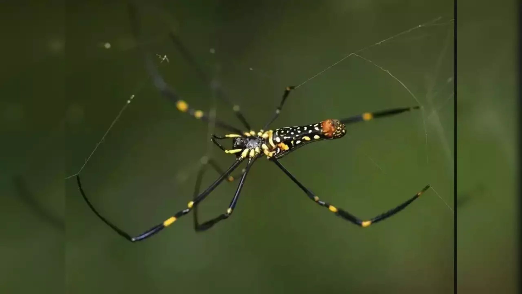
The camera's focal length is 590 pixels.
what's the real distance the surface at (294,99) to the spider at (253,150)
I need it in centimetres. 2.4
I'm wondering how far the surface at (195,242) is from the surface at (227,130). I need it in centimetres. 4.4
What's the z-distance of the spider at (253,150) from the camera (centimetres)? 22.0
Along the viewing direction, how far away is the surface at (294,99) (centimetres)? 22.0
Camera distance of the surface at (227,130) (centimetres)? 21.9
